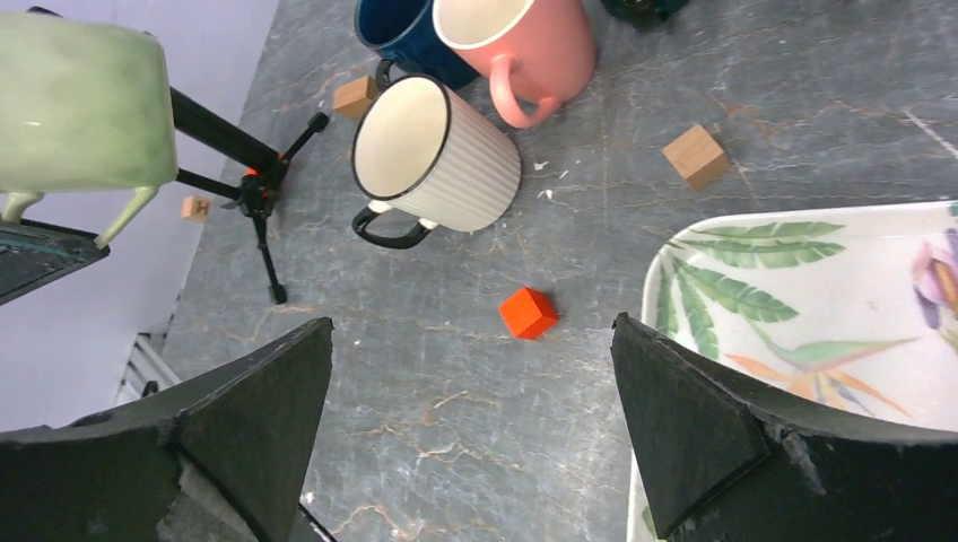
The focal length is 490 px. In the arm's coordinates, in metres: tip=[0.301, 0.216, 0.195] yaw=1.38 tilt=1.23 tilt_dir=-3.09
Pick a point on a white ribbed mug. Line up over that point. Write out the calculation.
White ribbed mug: at (467, 153)
Spot straight below the gripper: (645, 365)
Error right in the picture ≈ -0.079 m
Error up in the picture ≈ 0.134 m
Picture right, in the arm's axes = (cos(yaw), sin(yaw)) = (cos(1.38), sin(1.38)) = (0.190, 0.982)
Picture up, in the arm's axes = (-sin(yaw), cos(yaw)) = (-0.982, 0.190)
Move = error right × picture right + error up × picture up = -0.079 × (0.190, 0.982) + 0.134 × (-0.982, 0.190) = (-0.147, -0.052) m
Target = tip + move = (0.301, 0.216) + (-0.147, -0.052) = (0.154, 0.164) m
Length of the move = √((-0.147)² + (-0.052)²) = 0.156 m
Lined up before the move (within 0.02 m)? 0.156 ≥ 0.02, so no
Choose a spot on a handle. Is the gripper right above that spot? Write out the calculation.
Handle: at (504, 62)
Spot straight below the gripper: (645, 365)
Error right in the picture ≈ -0.041 m
Error up in the picture ≈ 0.173 m
Picture right, in the arm's axes = (cos(yaw), sin(yaw)) = (cos(1.38), sin(1.38)) = (0.190, 0.982)
Picture up, in the arm's axes = (-sin(yaw), cos(yaw)) = (-0.982, 0.190)
Move = error right × picture right + error up × picture up = -0.041 × (0.190, 0.982) + 0.173 × (-0.982, 0.190) = (-0.178, -0.007) m
Target = tip + move = (0.301, 0.216) + (-0.178, -0.007) = (0.123, 0.209) m
Length of the move = √((-0.178)² + (-0.007)²) = 0.178 m
Lined up (within 0.02 m)? 0.178 ≥ 0.02, so no
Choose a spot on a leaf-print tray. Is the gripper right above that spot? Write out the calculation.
Leaf-print tray: at (807, 296)
Spot straight below the gripper: (645, 365)
Error right in the picture ≈ 0.089 m
Error up in the picture ≈ 0.031 m
Picture right, in the arm's axes = (cos(yaw), sin(yaw)) = (cos(1.38), sin(1.38)) = (0.190, 0.982)
Picture up, in the arm's axes = (-sin(yaw), cos(yaw)) = (-0.982, 0.190)
Move = error right × picture right + error up × picture up = 0.089 × (0.190, 0.982) + 0.031 × (-0.982, 0.190) = (-0.014, 0.093) m
Target = tip + move = (0.301, 0.216) + (-0.014, 0.093) = (0.287, 0.309) m
Length of the move = √((-0.014)² + 0.093²) = 0.094 m
Lined up (within 0.02 m)? 0.094 ≥ 0.02, so no
